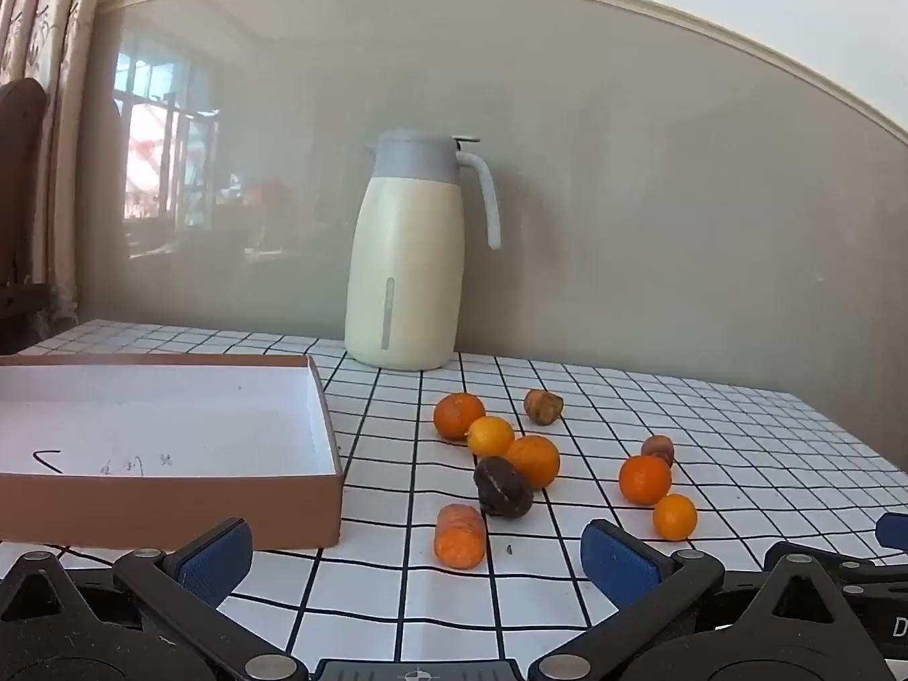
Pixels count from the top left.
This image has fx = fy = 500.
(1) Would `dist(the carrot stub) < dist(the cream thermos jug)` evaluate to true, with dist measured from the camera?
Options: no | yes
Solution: yes
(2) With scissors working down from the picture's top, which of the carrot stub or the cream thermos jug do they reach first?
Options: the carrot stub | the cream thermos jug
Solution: the cream thermos jug
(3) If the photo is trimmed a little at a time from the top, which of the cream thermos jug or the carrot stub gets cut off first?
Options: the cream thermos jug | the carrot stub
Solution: the cream thermos jug
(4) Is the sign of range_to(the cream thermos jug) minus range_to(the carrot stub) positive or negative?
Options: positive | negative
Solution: positive
